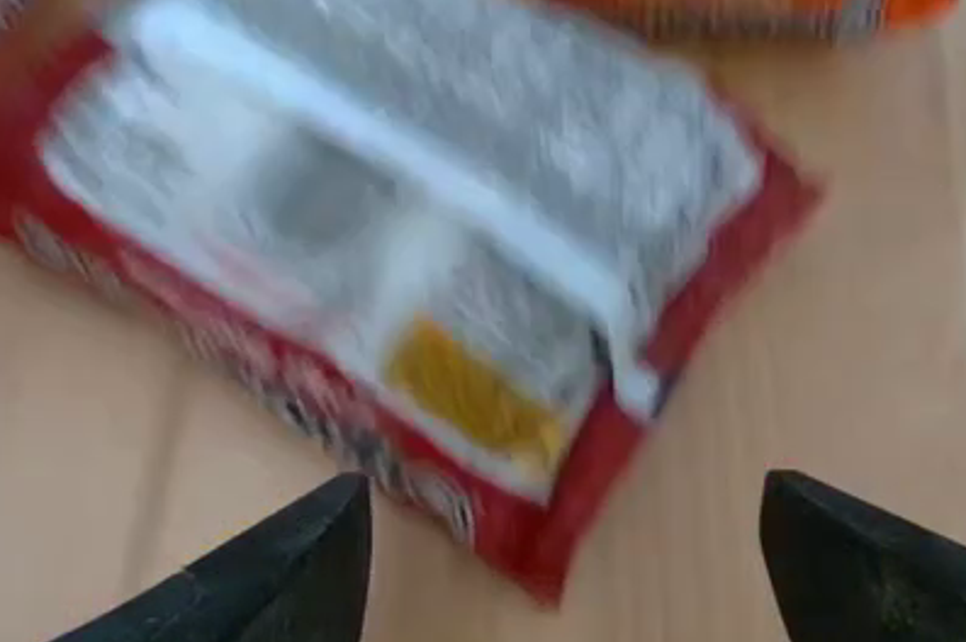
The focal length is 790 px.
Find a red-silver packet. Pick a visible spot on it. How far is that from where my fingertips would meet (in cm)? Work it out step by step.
Where the fingertips would meet: at (570, 515), depth ≈ 11.0 cm
Red-silver packet: at (439, 207), depth ≈ 14.7 cm
Ahead = object depth - fingertip depth = 14.7 - 11.0 = 3.7 cm
Right of the fingertips ≈ -2.1 cm
Down from the fingertips ≈ -5.1 cm
Distance = sqrt(ahead^2 + right^2 + down^2) = sqrt(3.7^2 + (-2.1)^2 + (-5.1)^2) = 6.6 cm
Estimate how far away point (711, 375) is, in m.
0.193
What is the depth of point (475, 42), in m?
0.164
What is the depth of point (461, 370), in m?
0.144
